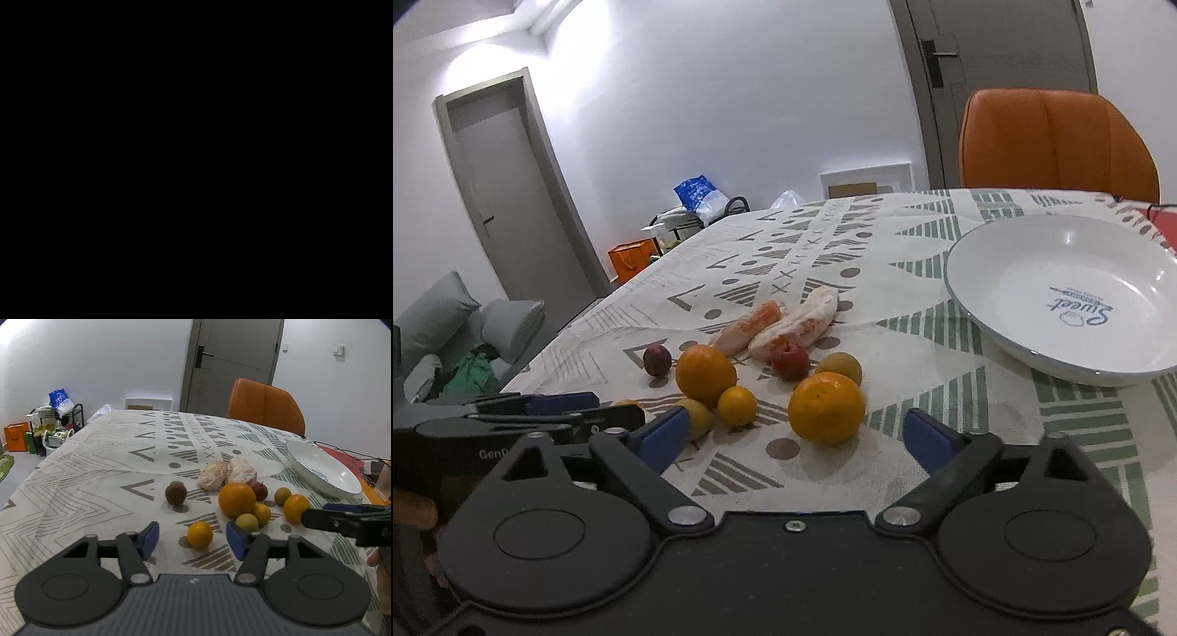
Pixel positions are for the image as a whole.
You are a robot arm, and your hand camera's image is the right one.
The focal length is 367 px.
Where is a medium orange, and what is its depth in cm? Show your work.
Location: (827, 408)
Edge pixels: (810, 442), (843, 375)
Size in pixels = √((843 − 810)² + (442 − 375)²) = 75 px
Actual size ≈ 3.8 cm
Distance from the camera = focal length × actual size ÷ size in pixels = 367 × 3.8 ÷ 75 = 18.6 cm
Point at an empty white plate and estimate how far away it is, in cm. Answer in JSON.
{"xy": [1030, 289], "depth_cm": 23.9}
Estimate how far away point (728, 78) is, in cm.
157.1
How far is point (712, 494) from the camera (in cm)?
17.5
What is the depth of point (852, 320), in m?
0.28
